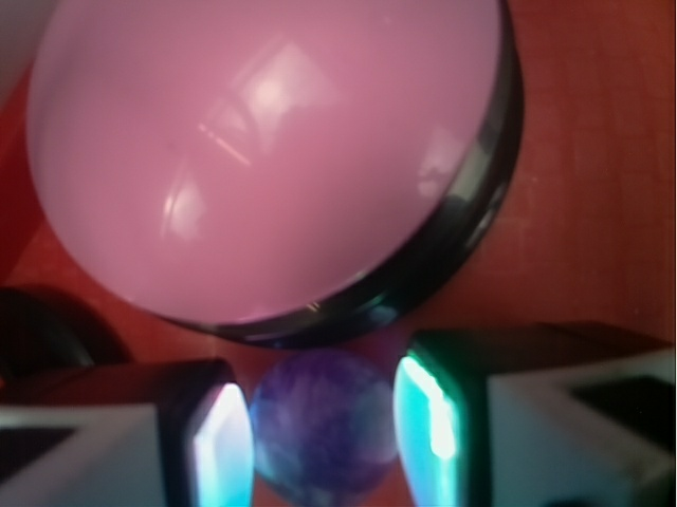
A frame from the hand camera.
In camera coordinates, the point at (55,273) has a depth of 8.9 cm.
From the viewpoint of this photo, the point at (332,198) is 3.8 cm away.
From the lens, the point at (90,192) is about 4.6 cm away.
The distance from the camera to the point at (145,155) is 4.3 cm.
The estimated depth of the point at (106,318) from the camera is 8.5 cm.
The point at (235,258) is at a depth of 4.0 cm.
From where the picture was taken, the point at (48,343) is about 7.3 cm away.
